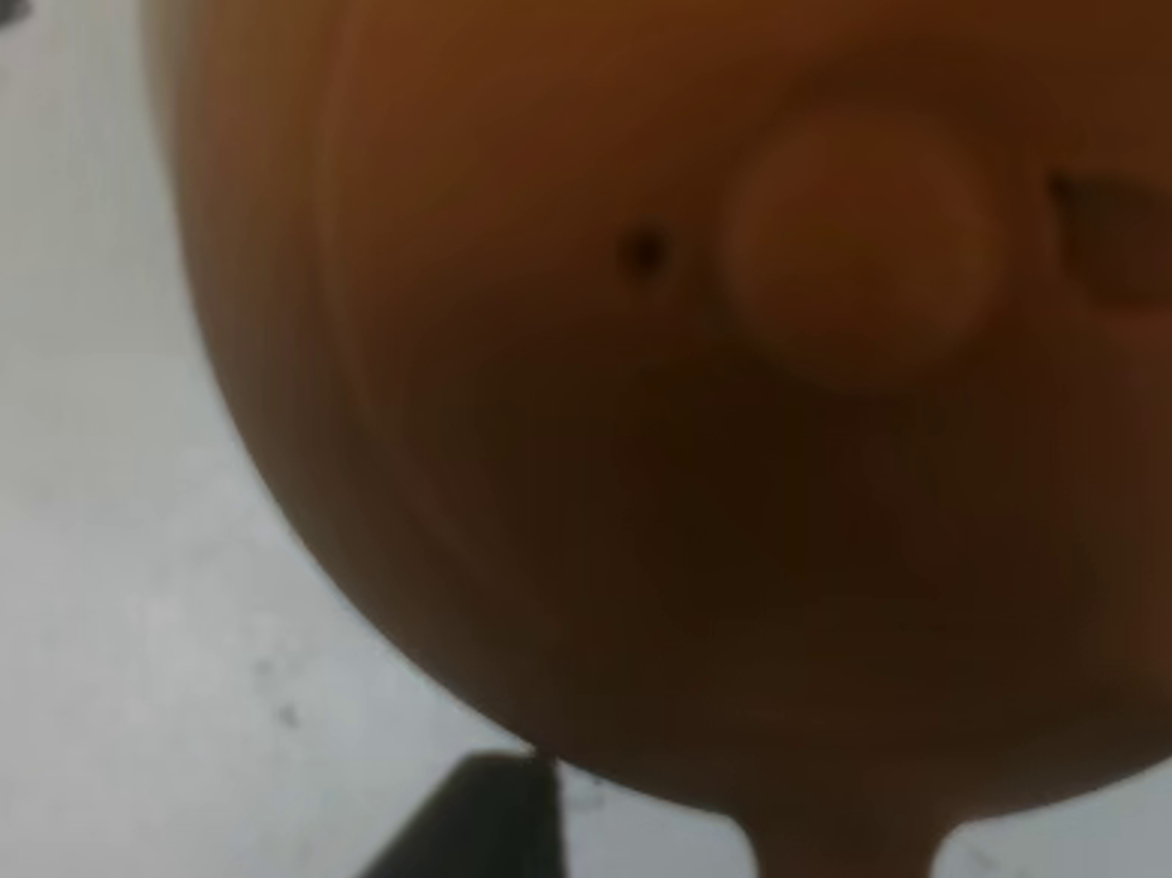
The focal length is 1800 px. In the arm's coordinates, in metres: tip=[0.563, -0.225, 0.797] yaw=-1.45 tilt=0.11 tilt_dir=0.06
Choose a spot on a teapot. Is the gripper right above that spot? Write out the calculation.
Teapot: pixel (854, 239)
Where the gripper would land: (845, 535)
Error right in the picture ≈ -0.002 m
Error up in the picture ≈ 0.044 m
Picture right, in the arm's axes = (cos(yaw), sin(yaw)) = (cos(-1.45), sin(-1.45)) = (0.121, -0.993)
Picture up, in the arm's axes = (-sin(yaw), cos(yaw)) = (0.993, 0.121)
Move = error right × picture right + error up × picture up = -0.002 × (0.121, -0.993) + 0.044 × (0.993, 0.121) = (0.043, 0.007) m
New position = tip + move = (0.563, -0.225) + (0.043, 0.007) = (0.606, -0.218) m
Length of the move = √(0.043² + 0.007²) = 0.044 m
Lined up (within 0.02 m)? 0.044 ≥ 0.02, so no
